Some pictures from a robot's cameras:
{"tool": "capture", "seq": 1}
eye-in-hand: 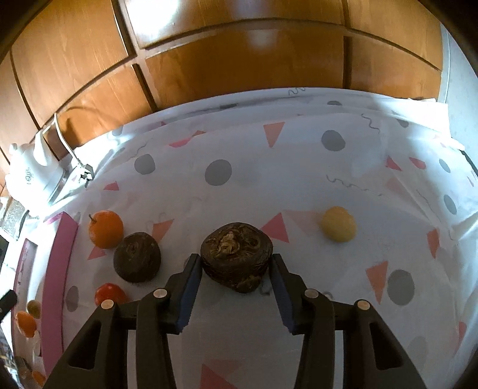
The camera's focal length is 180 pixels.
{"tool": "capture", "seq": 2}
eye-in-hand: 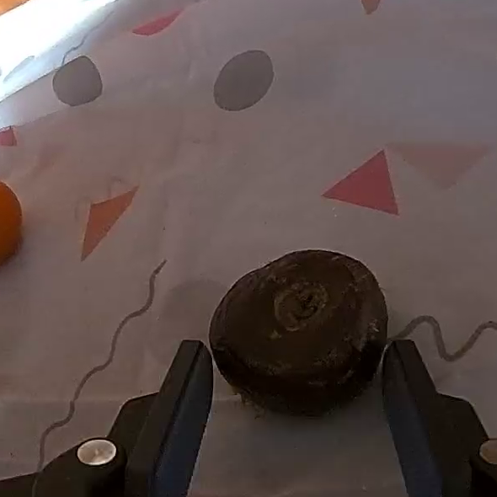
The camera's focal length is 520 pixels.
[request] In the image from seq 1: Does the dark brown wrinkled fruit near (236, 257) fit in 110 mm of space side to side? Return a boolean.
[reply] true
